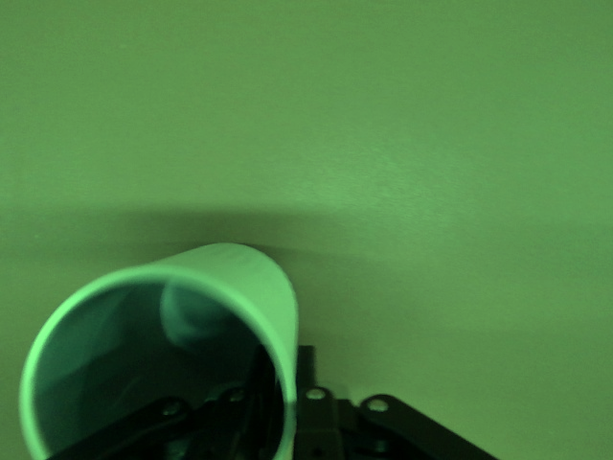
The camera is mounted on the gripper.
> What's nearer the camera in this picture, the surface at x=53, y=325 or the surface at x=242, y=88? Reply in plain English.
Looks like the surface at x=53, y=325.
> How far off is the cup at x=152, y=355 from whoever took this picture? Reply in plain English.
0.181 metres, roughly.
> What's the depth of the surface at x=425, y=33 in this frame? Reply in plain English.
0.192 metres or so.
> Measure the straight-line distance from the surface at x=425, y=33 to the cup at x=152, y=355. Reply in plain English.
~0.215 metres
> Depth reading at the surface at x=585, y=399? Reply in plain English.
It's roughly 0.206 metres from the lens.
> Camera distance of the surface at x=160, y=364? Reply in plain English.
Somewhere near 0.182 metres.
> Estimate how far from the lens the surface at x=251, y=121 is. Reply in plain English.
It's about 0.193 metres away.
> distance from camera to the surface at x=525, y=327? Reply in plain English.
I'd say 0.203 metres.
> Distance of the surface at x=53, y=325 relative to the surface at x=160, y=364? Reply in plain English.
0.075 metres or so.
